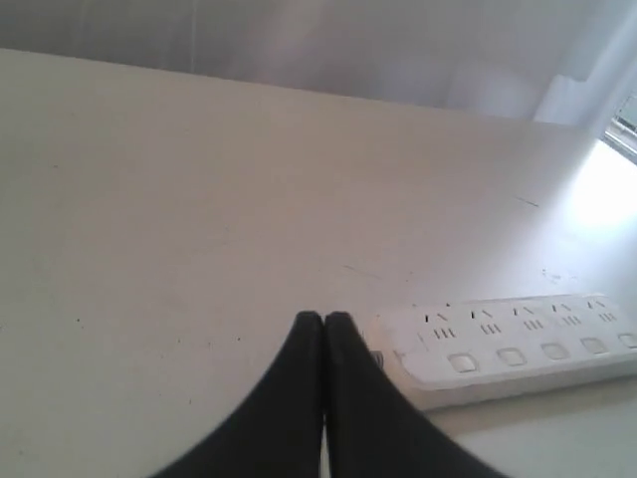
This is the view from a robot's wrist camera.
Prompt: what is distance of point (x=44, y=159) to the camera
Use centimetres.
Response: 42.9

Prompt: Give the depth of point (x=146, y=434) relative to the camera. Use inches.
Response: 10.1

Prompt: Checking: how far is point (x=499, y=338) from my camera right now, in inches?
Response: 13.8

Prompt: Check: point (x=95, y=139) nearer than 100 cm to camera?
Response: Yes.

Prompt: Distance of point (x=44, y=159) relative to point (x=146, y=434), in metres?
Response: 0.280

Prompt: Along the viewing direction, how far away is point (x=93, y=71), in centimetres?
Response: 60.7

